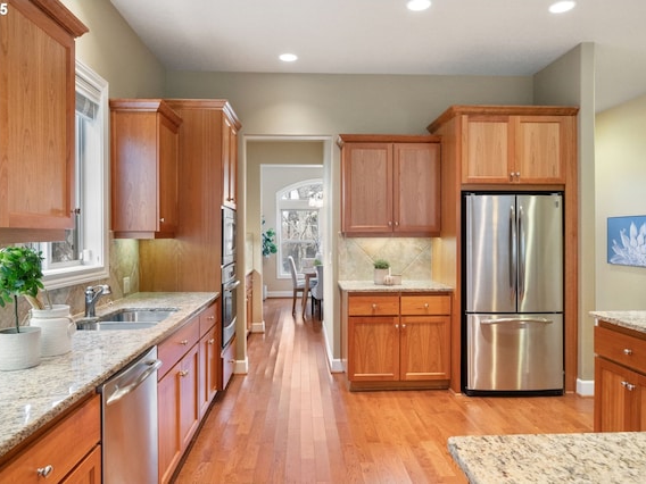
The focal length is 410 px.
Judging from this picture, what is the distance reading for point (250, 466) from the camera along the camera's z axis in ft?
7.97

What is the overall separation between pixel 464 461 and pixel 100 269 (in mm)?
2464

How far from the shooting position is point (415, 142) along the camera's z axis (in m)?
3.84

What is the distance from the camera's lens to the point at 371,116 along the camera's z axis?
4122mm

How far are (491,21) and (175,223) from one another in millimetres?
2885

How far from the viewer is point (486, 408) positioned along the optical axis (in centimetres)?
328

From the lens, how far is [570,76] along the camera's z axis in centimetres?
367

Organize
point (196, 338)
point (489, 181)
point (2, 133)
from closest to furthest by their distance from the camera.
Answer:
point (2, 133) < point (196, 338) < point (489, 181)

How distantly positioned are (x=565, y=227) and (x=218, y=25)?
330cm

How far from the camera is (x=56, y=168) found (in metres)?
1.57

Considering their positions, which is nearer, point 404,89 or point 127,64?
point 127,64

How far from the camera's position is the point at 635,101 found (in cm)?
498

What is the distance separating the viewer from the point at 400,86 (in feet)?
13.6

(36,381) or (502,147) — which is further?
(502,147)

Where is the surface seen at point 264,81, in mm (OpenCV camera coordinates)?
(-581, -1596, 4074)

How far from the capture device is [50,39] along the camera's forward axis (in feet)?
5.07

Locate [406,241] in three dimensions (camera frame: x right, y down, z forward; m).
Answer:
(0.84, -0.01, 4.15)

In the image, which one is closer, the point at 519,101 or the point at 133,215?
the point at 133,215

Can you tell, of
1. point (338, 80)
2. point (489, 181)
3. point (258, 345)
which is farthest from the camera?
point (258, 345)

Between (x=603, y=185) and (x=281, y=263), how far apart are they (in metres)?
6.32

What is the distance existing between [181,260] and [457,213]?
232 cm

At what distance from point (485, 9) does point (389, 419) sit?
308cm

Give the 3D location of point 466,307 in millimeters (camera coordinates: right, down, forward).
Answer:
(1225, 557, 3512)
